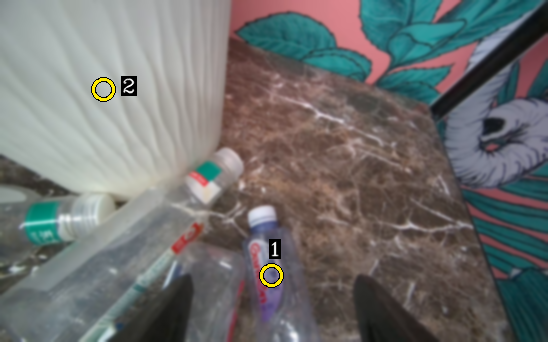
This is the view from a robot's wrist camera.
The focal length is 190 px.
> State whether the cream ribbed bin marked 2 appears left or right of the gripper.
left
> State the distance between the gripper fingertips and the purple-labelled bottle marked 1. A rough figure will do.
83 mm
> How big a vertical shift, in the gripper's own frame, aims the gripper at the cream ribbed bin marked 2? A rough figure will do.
up by 81 mm
